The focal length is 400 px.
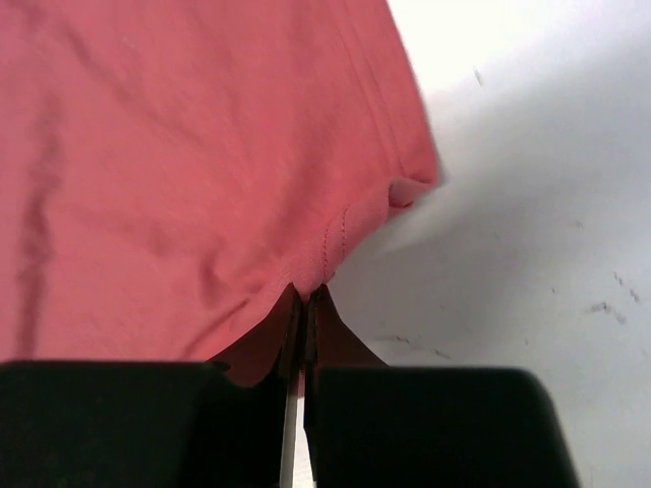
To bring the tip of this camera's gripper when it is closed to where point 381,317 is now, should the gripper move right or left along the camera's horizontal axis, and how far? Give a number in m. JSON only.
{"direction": "right", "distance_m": 0.032}

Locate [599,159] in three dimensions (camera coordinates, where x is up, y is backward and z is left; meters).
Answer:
(0.032, -0.139, -0.097)

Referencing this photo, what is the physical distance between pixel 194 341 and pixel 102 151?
103 mm

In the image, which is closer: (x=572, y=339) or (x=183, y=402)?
(x=183, y=402)

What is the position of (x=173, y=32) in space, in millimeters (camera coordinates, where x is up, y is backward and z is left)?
(86, -156, 60)

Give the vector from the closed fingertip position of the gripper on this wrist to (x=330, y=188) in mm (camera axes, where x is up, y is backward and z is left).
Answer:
(42, -16, -8)

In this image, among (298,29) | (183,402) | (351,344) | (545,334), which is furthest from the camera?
(545,334)

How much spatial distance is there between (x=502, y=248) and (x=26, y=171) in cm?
22.4

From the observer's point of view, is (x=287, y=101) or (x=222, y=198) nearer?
(x=287, y=101)

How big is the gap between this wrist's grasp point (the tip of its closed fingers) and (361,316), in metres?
0.043

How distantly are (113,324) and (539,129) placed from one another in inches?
8.87

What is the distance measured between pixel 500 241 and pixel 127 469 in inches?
6.07

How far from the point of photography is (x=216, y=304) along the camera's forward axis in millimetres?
198

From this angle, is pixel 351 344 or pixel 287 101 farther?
pixel 287 101

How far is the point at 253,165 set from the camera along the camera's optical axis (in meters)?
0.169

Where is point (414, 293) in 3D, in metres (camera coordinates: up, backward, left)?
(-0.019, -0.173, -0.038)

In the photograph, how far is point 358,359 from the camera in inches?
3.18

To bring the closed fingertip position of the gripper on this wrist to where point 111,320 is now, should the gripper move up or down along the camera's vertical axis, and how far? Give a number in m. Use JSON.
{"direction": "down", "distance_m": 0.022}

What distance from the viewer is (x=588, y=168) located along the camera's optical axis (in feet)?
0.462

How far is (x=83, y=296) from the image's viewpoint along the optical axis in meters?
0.218

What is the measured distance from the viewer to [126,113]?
0.174m

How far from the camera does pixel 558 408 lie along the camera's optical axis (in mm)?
177

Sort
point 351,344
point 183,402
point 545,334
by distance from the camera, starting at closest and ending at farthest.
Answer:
point 183,402 < point 351,344 < point 545,334

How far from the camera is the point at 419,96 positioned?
14.5 centimetres

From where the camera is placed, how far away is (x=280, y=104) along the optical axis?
157 millimetres

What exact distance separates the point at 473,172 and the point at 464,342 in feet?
0.246

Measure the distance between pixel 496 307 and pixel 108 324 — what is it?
7.91 inches
